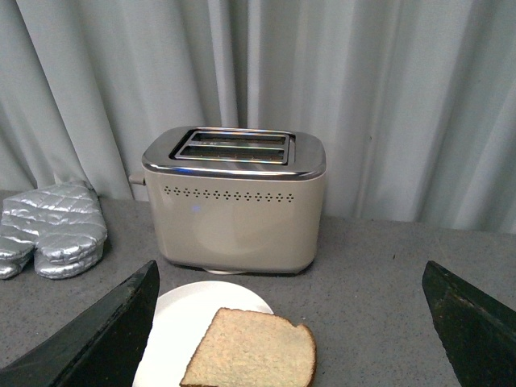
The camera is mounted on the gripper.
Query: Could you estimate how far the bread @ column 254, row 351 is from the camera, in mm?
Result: ~355 millimeters.
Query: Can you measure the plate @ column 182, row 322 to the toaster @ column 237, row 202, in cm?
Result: ~17.3 centimeters.
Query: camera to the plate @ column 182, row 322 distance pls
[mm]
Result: ~420 millimeters.
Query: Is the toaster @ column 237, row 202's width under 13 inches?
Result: Yep.
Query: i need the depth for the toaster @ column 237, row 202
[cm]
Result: ~41.8 centimeters.
